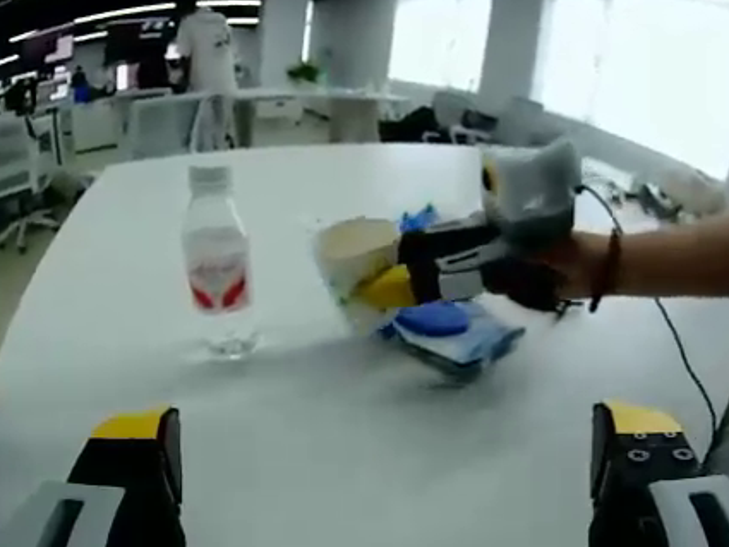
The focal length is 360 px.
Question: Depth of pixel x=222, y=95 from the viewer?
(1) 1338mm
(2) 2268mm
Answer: 2

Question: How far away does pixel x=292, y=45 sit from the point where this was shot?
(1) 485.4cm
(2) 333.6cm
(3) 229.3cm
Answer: 1

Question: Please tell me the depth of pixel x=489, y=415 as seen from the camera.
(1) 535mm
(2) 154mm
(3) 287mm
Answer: 3

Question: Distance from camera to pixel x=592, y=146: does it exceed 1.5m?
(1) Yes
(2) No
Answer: 1

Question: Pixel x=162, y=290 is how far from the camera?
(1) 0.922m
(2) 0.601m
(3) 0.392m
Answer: 3

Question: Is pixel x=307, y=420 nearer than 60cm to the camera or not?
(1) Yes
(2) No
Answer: 1

